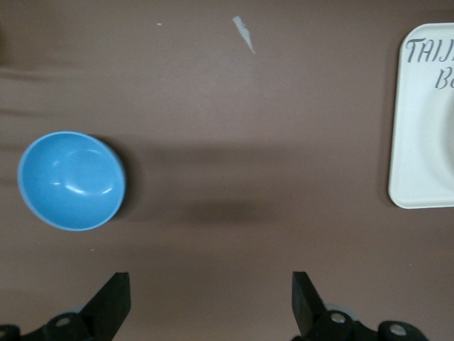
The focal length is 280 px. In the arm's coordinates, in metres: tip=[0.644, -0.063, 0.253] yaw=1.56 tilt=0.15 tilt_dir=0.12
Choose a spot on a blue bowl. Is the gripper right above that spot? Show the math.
Blue bowl: pixel (72, 180)
Spot straight below the gripper: (219, 174)
Offset right in the picture ≈ -0.214 m
Offset up in the picture ≈ -0.001 m
Picture right, in the arm's axes = (cos(yaw), sin(yaw)) = (cos(1.56), sin(1.56)) = (0.011, 1.000)
Picture up, in the arm's axes = (-sin(yaw), cos(yaw)) = (-1.000, 0.011)
Move = offset right * picture right + offset up * picture up = -0.214 * (0.011, 1.000) + (-0.001) * (-1.000, 0.011) = (-0.001, -0.214) m
New position = tip + move = (0.644, -0.063) + (-0.001, -0.214) = (0.643, -0.277) m
Distance to move = sqrt((-0.001)^2 + (-0.214)^2) = 0.214 m
Lined up (within 0.02 m)? 0.214 >= 0.02, so no
